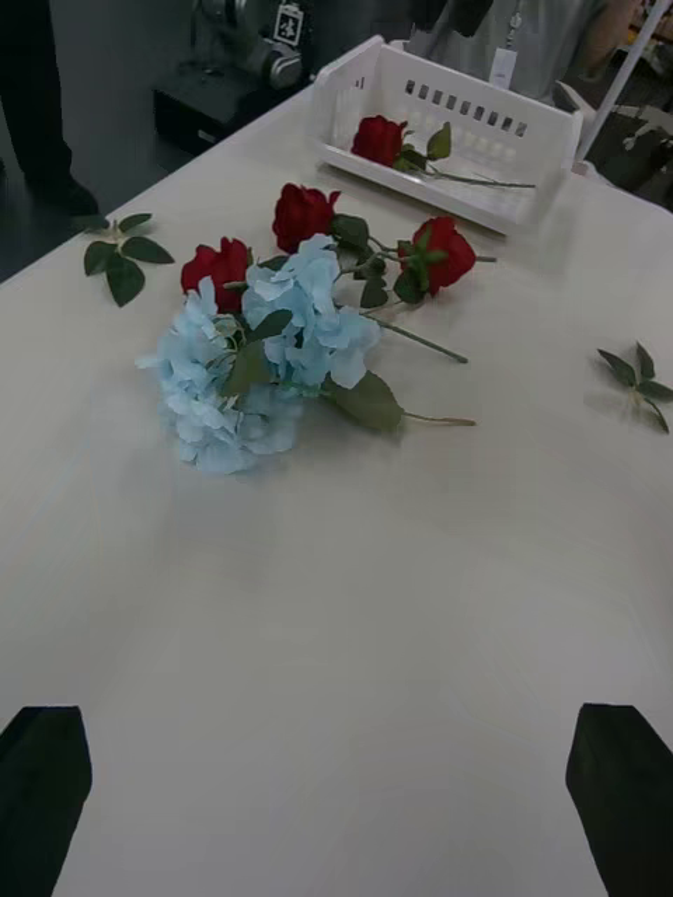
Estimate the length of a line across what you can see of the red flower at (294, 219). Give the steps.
True size ≈ 6.4 cm
Edge pixels: (275, 216), (329, 225)
Size in pixels = √((329 − 275)² + (225 − 216)²) = 55 px
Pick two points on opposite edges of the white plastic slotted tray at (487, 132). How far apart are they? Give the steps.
True size ≈ 36.6 cm
Edge pixels: (314, 86), (561, 181)
Size in pixels = √((561 − 314)² + (181 − 86)²) = 265 px
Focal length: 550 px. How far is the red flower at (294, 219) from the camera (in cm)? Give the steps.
Depth = focal length × true size / size in pixels = 550 × 6.4 / 55 = 64.0 cm
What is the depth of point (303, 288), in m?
0.462
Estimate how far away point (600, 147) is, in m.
3.124
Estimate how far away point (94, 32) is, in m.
2.812
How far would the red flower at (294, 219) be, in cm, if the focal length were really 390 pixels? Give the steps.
Depth = focal length × true size / size in pixels = 390 × 6.4 / 55 = 45.4 cm
